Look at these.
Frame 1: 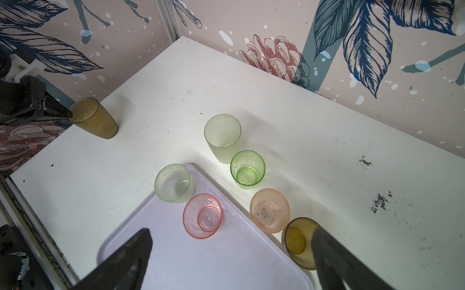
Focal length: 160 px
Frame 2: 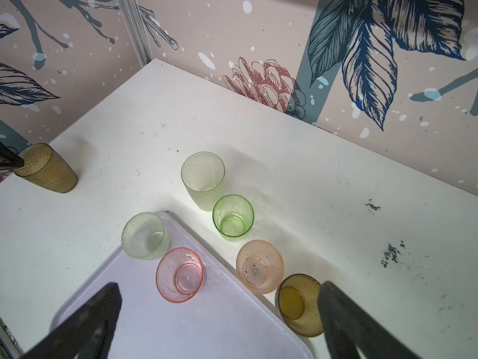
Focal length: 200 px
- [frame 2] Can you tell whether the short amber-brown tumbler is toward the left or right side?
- Left
